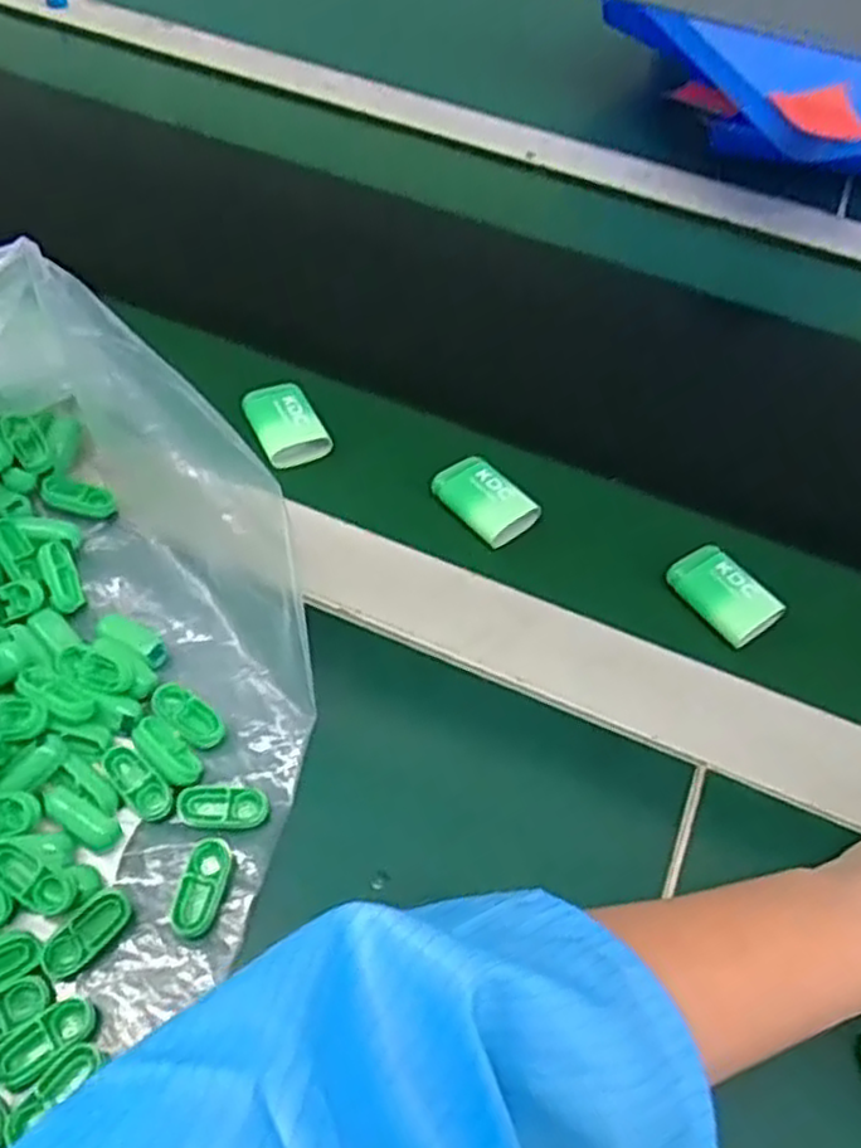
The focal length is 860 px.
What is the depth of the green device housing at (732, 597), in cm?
42.8
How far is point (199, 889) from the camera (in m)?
0.32
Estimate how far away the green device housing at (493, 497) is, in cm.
45.2
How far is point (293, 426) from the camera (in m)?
0.47
